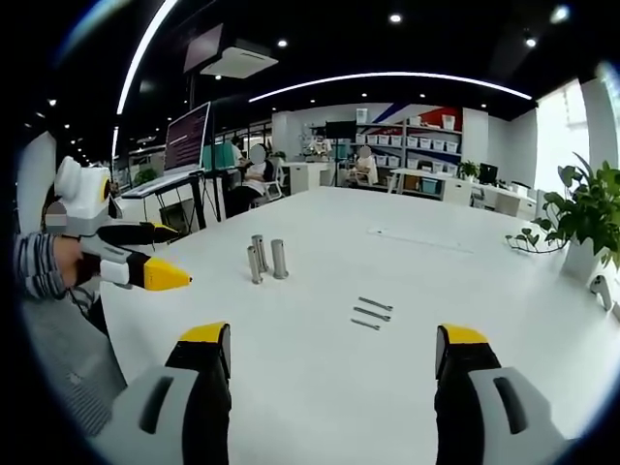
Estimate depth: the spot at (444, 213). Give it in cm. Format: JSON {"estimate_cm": 73}
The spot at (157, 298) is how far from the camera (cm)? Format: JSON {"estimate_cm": 25}
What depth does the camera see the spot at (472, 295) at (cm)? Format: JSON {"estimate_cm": 27}
